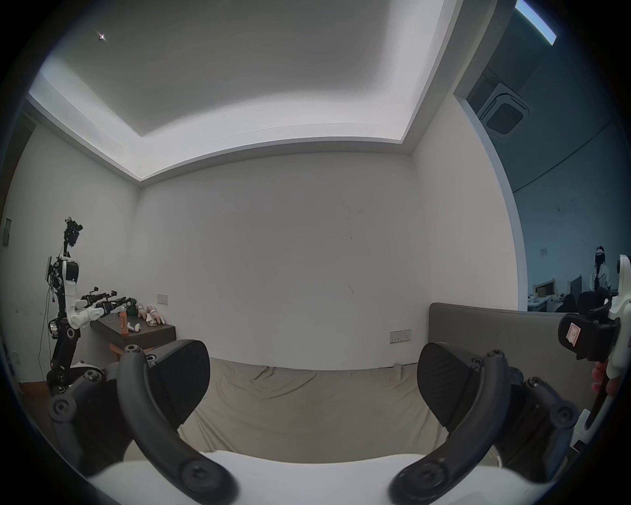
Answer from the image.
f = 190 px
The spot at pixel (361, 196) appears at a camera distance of 1.50 m.
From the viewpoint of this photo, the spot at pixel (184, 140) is 1.47 m away.
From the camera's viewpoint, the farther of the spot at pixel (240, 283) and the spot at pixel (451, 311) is the spot at pixel (240, 283).
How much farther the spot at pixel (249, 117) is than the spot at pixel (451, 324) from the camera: 0.42 m.
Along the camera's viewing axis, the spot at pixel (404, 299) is 1.33 m out.
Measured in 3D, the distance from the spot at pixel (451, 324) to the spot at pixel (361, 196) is 1.20 m.
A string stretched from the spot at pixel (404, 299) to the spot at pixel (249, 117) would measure 2.08 m.
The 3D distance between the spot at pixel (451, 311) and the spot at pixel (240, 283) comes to 1.57 m.
